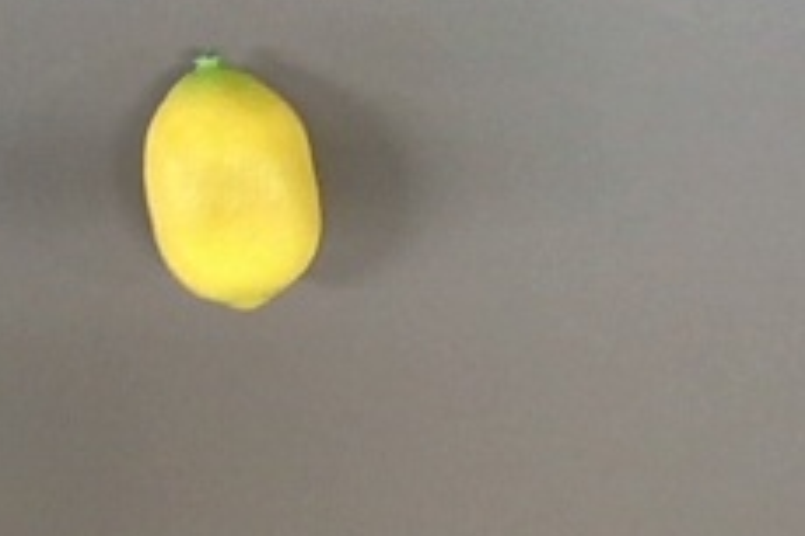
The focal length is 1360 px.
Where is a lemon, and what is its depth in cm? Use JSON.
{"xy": [229, 169], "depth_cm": 46.4}
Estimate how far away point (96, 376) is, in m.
0.555
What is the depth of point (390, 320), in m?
0.541
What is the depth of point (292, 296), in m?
0.541
